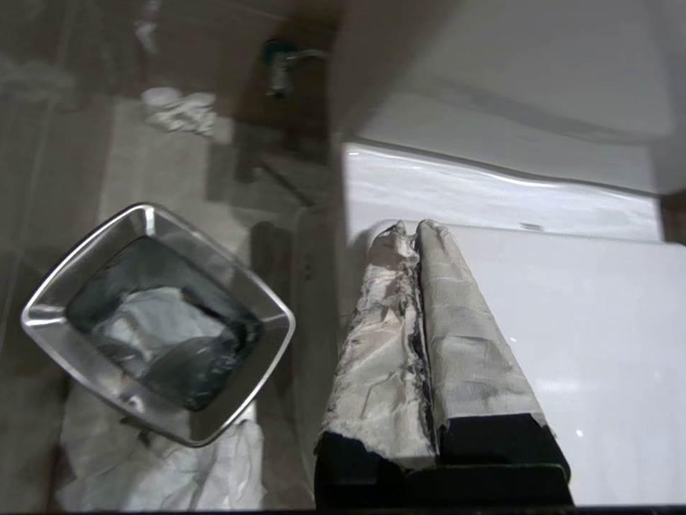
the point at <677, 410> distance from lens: 0.420m
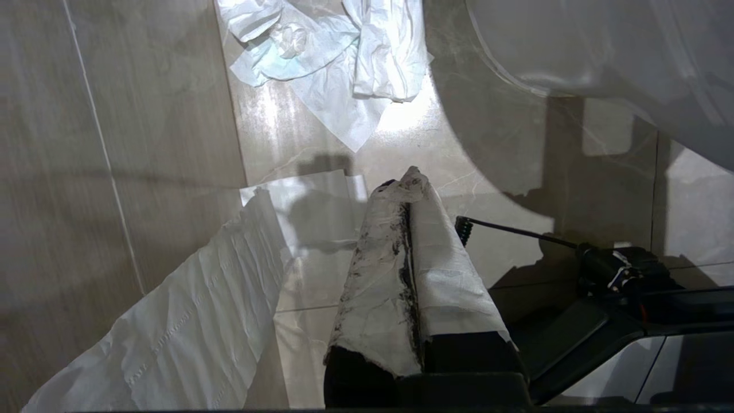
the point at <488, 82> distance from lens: 0.530m
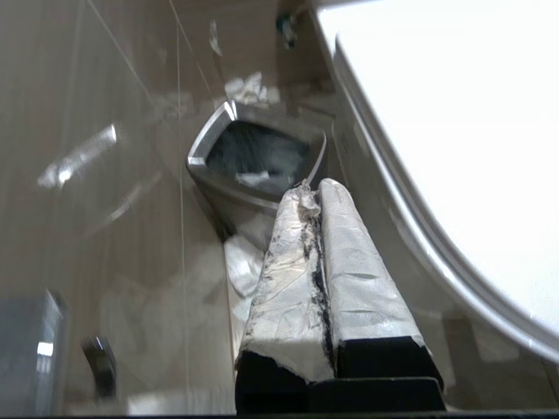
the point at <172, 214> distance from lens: 0.615m
